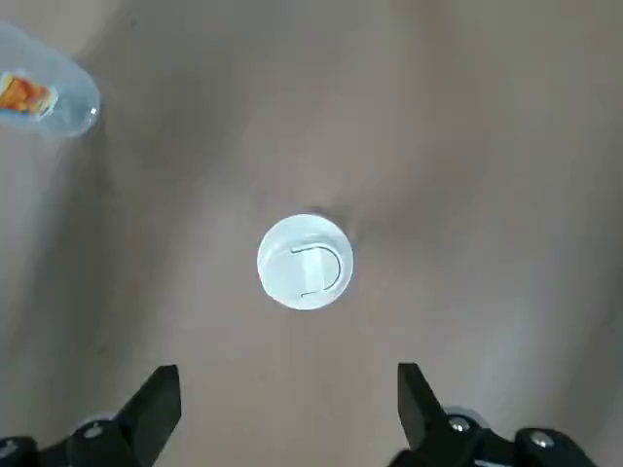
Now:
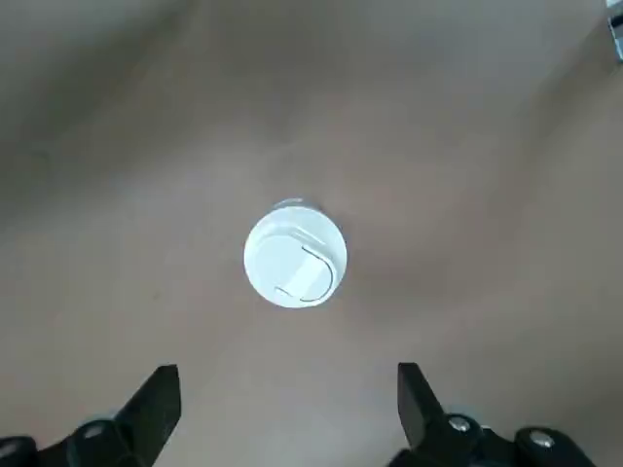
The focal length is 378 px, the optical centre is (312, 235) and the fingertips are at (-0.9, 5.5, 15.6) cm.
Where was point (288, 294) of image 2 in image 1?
[314, 292]
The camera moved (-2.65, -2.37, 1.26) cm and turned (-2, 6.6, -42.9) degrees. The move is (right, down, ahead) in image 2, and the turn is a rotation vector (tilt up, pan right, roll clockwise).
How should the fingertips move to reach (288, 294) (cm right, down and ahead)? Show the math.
Same point in image 1: (314, 292)
Lens distortion: small
With the camera's turn undone = (314, 292) rotated by (2, -6.6, 42.9) degrees = (239, 251)
Parallax in x = 239 - 288 = -49 px
Pixels from centre = 239 - 312 = -73 px
Depth = (focal length * move right - pixels from centre * move ahead) / parallax = (378 * (-2.65) - (-73) * 1.26) / (-49) = (-1001.7 - (-91.98)) / (-49) = -909.72 / (-49) = 18.6 cm
Right of the camera = (x - centre x) * depth / focal length = (288 - 312) * 18.6 / 378 = -1.2 cm
Down from the camera = (y - centre y) * depth / focal length = (294 - 235) * 18.6 / 378 = 2.9 cm
Offset = (right, down, depth) - fingertips = (-1.2, 2.9, 18.6) - (-0.9, 5.5, 15.6) = (-0.3, -2.6, 3.0) cm
Between the fingers? no
